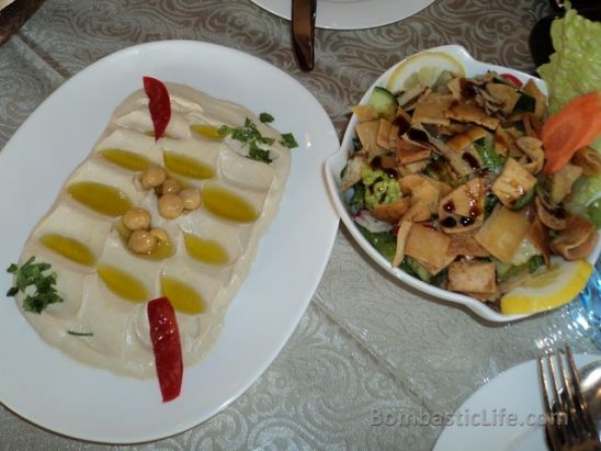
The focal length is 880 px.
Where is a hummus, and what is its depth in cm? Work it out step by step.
Location: (212, 281)
Edge pixels: (74, 358), (240, 108)
Span in pixels = √((240 - 74)² + (358 - 108)²) = 300 px
Actual span ≈ 17.4 cm
Depth = focal length · actual span / span in pixels = 880 · 17.4 / 300 = 51.0 cm
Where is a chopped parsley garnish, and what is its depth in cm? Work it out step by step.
Location: (257, 137)
Edge pixels: (219, 128), (297, 146)
Span in pixels = √((297 - 219)² + (146 - 128)²) = 80 px
Actual span ≈ 4.9 cm
Depth = focal length · actual span / span in pixels = 880 · 4.9 / 80 = 53.9 cm
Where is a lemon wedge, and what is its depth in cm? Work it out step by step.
Location: (548, 288)
Edge pixels: (501, 311), (591, 267)
Span in pixels = √((591 - 501)² + (311 - 267)²) = 100 px
Actual span ≈ 5.3 cm
Depth = focal length · actual span / span in pixels = 880 · 5.3 / 100 = 46.6 cm
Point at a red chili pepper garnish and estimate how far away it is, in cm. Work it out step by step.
Location: (166, 347)
Edge pixels: (159, 297), (172, 398)
Span in pixels = √((172 - 159)² + (398 - 297)²) = 102 px
Actual span ≈ 5.5 cm
Depth = focal length · actual span / span in pixels = 880 · 5.5 / 102 = 47.5 cm
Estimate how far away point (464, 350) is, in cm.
51.3
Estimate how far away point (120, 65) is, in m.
0.566
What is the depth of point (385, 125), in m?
0.502
